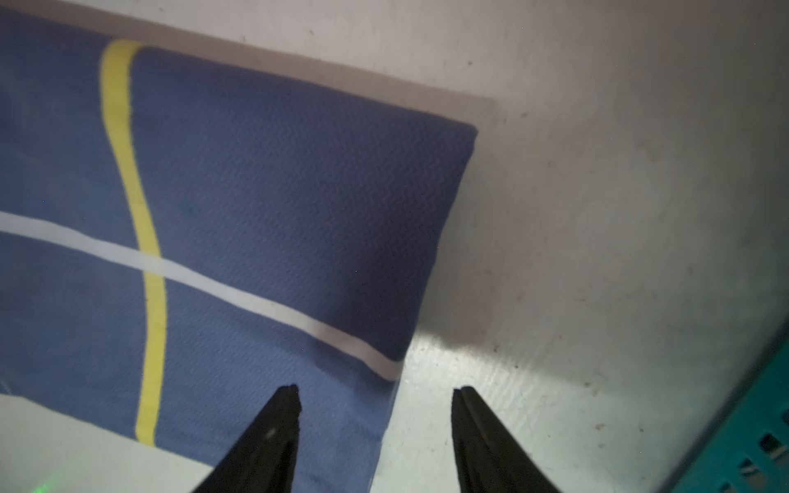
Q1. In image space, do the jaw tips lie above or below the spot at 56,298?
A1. Below.

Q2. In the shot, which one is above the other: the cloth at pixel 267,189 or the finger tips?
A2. The cloth at pixel 267,189.

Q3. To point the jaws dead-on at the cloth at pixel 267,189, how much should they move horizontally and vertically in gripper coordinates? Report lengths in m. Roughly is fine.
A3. Left 0.04 m, up 0.06 m.

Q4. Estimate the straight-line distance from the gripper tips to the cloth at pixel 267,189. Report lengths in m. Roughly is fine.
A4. Roughly 0.08 m.

